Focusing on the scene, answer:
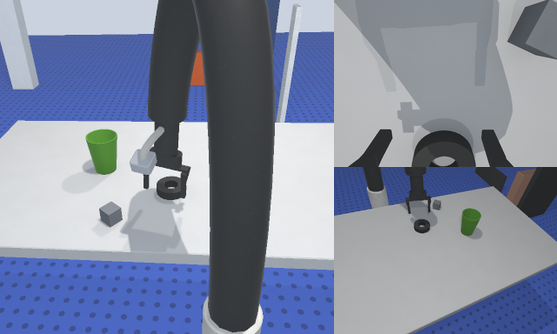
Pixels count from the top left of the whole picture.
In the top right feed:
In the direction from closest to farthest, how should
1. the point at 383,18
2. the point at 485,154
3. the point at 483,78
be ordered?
the point at 383,18, the point at 483,78, the point at 485,154

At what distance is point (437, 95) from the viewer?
15.9 centimetres

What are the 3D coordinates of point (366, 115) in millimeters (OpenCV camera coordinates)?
(-83, 34, 163)

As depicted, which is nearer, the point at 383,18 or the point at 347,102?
the point at 383,18

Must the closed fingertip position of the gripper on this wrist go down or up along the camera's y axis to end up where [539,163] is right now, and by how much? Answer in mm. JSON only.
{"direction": "down", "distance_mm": 56}

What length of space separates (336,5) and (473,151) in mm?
199

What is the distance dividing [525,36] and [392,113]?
0.14 meters

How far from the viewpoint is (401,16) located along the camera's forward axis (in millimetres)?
136

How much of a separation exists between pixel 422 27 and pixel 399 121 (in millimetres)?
99

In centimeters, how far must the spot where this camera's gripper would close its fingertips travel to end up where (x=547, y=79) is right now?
12.5

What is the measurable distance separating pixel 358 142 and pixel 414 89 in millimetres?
90

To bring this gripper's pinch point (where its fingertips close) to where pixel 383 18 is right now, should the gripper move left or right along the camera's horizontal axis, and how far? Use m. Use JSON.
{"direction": "left", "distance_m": 0.047}

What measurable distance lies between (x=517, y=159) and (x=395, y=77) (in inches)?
6.81

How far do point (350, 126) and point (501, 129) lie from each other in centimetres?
16.5

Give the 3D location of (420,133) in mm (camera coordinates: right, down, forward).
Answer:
(-28, 55, 172)

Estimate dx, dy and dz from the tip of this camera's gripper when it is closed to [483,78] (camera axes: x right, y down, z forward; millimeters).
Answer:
(45, -47, 26)

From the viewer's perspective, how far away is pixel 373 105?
0.524 feet

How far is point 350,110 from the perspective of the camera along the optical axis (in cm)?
16.0

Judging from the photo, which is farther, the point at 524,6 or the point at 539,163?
the point at 539,163

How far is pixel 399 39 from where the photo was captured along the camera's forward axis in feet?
0.46

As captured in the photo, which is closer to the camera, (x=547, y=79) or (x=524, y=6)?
(x=524, y=6)

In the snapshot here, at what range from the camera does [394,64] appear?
0.15 metres

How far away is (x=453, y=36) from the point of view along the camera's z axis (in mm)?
143

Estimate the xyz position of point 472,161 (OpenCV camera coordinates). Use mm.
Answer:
(29, 82, 162)

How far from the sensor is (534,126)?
6.88 inches

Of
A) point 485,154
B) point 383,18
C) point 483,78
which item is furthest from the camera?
point 485,154

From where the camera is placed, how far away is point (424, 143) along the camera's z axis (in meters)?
0.16
